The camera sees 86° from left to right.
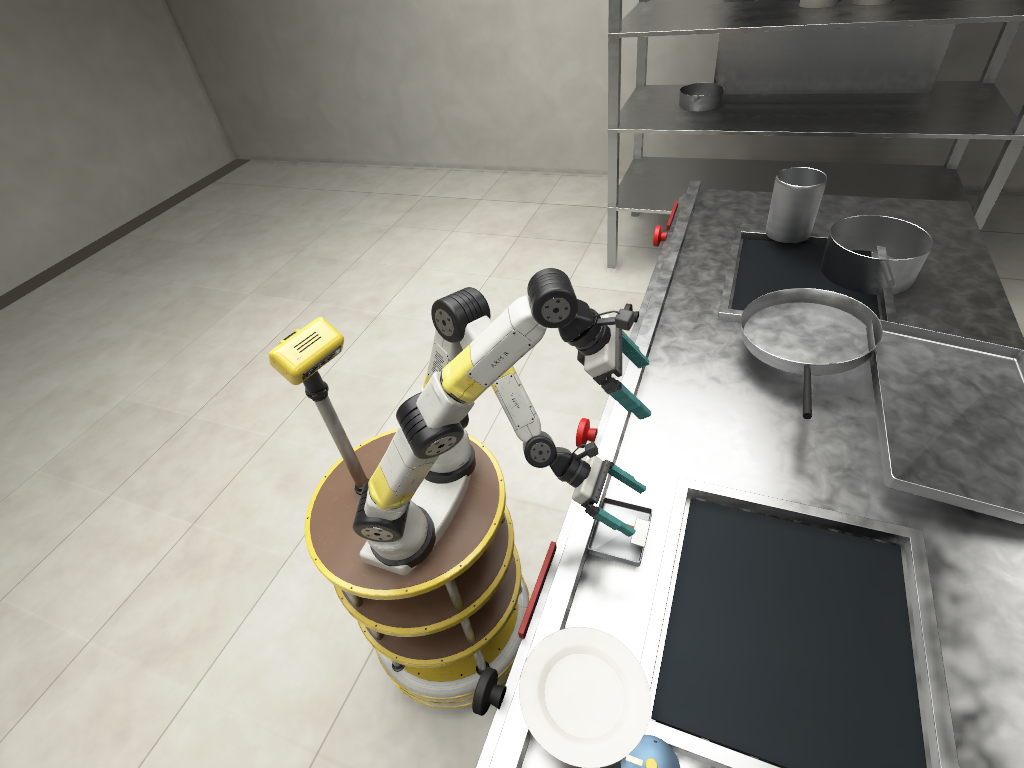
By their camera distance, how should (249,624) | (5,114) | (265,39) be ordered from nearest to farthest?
(249,624) < (5,114) < (265,39)

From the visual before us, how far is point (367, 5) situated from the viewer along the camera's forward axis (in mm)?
4927

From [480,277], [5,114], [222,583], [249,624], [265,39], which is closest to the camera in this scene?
[249,624]

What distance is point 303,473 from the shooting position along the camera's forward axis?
9.507 feet

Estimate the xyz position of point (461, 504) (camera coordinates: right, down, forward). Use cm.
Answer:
(-14.2, 33.9, 155.5)

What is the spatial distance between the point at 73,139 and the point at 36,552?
4227 mm

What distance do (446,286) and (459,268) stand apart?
0.817 feet

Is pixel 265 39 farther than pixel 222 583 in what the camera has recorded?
Yes

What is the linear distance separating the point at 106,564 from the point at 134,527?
0.202 meters

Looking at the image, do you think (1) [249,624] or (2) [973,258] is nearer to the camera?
(2) [973,258]

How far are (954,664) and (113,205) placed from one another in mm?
6945

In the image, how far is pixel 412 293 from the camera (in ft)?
13.298

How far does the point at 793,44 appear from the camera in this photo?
3259mm

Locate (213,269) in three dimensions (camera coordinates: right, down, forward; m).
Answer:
(-2.528, -0.970, 4.680)

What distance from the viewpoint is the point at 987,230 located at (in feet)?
12.503

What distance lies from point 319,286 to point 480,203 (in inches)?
65.94

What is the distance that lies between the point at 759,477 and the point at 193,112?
7.035m

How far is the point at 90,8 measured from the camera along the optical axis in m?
5.026

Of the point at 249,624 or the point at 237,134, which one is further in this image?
the point at 237,134

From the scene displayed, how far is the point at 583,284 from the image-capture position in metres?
3.887

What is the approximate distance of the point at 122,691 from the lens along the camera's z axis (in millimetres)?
2175

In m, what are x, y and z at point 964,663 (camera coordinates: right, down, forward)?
(0.901, 0.557, 1.100)

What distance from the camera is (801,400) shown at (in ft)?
5.415
